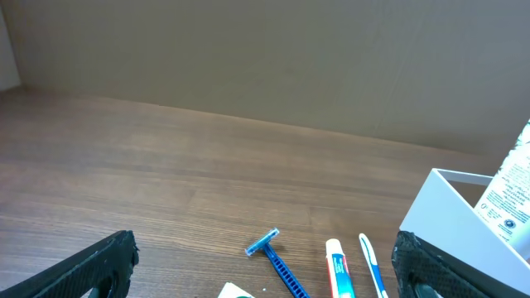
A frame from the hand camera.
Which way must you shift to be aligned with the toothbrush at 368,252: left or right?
right

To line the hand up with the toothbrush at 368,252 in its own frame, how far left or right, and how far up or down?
right 12.1cm and down 17.3cm

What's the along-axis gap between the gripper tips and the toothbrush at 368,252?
15.7cm

